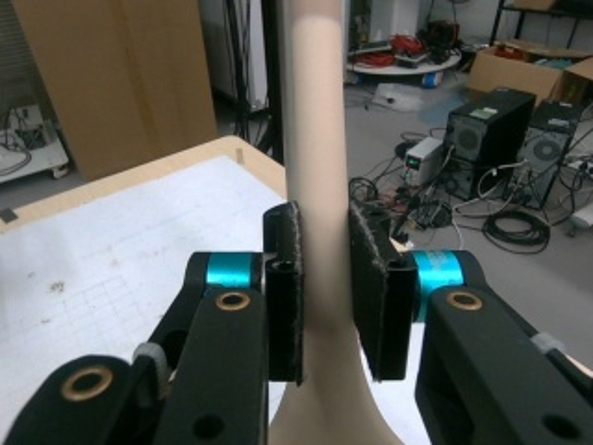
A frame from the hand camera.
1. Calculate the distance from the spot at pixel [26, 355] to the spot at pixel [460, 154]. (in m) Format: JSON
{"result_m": 1.58}
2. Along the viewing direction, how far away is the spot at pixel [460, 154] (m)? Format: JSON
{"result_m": 1.62}
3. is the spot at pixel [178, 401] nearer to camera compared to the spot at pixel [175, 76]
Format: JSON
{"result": true}
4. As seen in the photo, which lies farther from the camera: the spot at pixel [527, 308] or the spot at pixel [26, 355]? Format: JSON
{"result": "spot at pixel [527, 308]"}
